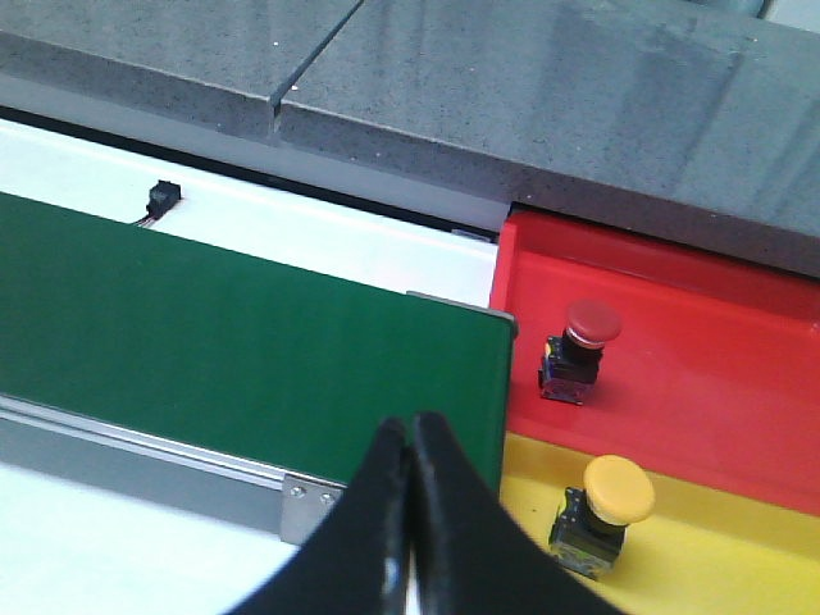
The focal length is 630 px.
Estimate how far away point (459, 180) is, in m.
0.554
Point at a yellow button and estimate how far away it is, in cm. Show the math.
Location: (619, 490)
Edge pixels: (609, 455), (628, 523)
Apparent size = sqrt((628 - 609)**2 + (523 - 455)**2) = 71 px
True size ~ 3.6 cm
Distance from the camera = focal length * true size / apparent size = 630 * 3.6 / 71 = 31.9 cm
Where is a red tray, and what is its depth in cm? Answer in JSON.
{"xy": [707, 391], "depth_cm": 50.1}
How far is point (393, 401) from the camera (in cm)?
36.1
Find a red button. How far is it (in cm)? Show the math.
Location: (593, 320)
Edge pixels: (568, 321), (620, 321)
Apparent size = 620 - 568 = 52 px
True size ~ 3.7 cm
Distance from the camera = focal length * true size / apparent size = 630 * 3.7 / 52 = 44.8 cm
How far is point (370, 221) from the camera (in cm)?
59.6
